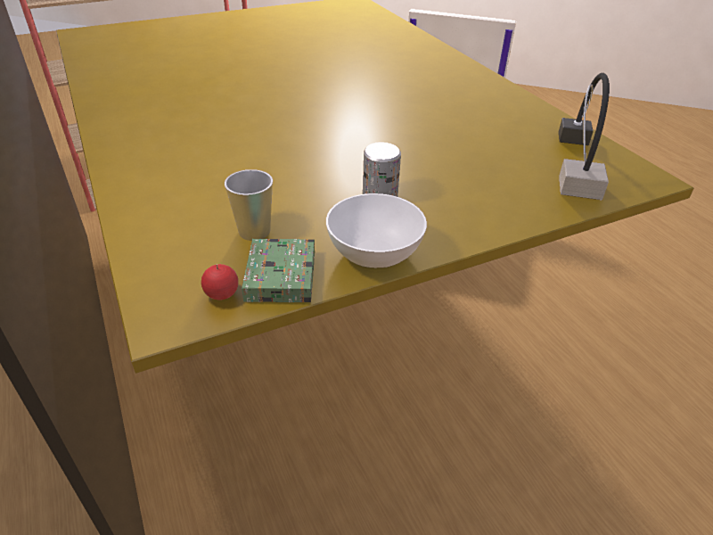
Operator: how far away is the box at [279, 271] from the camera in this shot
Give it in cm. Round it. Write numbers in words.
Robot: ninety-five centimetres
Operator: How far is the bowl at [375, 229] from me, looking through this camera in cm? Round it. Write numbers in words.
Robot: one hundred eight centimetres
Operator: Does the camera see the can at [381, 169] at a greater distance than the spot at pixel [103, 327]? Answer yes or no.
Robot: no
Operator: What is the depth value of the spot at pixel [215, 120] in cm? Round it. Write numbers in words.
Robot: one hundred forty-five centimetres
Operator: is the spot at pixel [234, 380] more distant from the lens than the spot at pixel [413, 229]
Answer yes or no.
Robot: yes
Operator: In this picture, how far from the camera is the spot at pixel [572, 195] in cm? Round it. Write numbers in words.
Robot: one hundred twenty centimetres
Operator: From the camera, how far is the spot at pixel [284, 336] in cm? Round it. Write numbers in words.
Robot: two hundred five centimetres
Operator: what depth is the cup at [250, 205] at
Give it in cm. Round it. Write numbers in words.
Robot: one hundred centimetres
